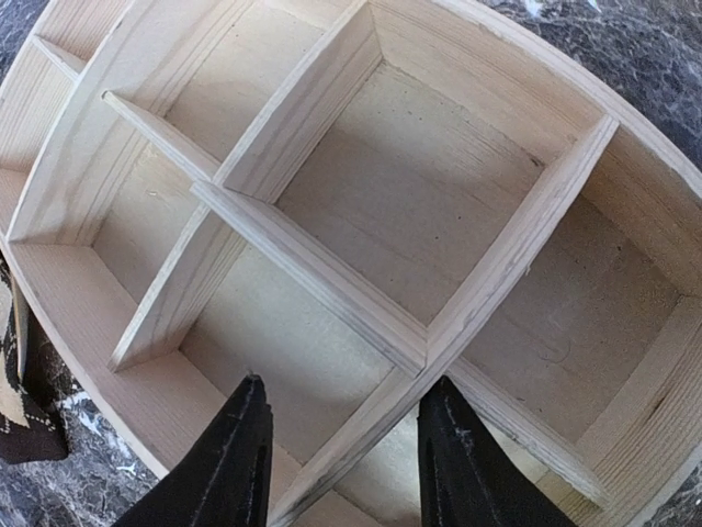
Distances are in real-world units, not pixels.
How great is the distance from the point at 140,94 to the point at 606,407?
0.228 metres

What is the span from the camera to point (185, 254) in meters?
0.108

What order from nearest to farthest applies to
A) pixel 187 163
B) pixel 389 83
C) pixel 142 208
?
pixel 187 163 < pixel 389 83 < pixel 142 208

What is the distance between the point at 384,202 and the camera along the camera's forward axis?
130mm

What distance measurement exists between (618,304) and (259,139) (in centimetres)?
13.7

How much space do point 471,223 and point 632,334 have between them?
0.079 m

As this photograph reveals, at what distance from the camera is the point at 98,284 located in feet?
0.479

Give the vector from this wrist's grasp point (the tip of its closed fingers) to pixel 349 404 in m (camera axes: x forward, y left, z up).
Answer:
(0.050, -0.002, -0.021)

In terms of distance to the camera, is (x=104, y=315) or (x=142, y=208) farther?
(x=142, y=208)

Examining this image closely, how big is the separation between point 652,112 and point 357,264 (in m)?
0.136

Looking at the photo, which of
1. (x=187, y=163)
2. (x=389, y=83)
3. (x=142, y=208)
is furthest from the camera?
(x=142, y=208)

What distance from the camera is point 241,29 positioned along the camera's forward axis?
0.143 m

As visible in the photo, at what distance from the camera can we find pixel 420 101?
0.125 m

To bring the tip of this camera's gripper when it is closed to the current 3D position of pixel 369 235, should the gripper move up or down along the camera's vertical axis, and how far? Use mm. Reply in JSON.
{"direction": "up", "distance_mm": 40}

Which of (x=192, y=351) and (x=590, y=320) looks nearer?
(x=590, y=320)

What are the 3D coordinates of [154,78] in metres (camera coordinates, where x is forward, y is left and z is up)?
(0.133, 0.079, 0.079)

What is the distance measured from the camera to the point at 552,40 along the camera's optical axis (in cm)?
11.6

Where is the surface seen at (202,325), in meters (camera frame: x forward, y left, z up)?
(0.146, 0.056, -0.025)

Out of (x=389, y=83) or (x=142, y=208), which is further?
(x=142, y=208)

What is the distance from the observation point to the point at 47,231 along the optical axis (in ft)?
0.443

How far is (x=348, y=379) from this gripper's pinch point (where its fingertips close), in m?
0.052

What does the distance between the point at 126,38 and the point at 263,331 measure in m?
0.126

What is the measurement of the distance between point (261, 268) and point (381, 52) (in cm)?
9.1

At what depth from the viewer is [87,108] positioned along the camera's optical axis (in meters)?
0.115

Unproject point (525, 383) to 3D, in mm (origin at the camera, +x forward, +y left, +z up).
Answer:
(120, -67, -43)

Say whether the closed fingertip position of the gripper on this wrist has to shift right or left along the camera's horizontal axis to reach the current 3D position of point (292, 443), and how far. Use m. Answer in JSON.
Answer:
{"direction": "left", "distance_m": 0.020}

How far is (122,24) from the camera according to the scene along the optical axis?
10.2cm
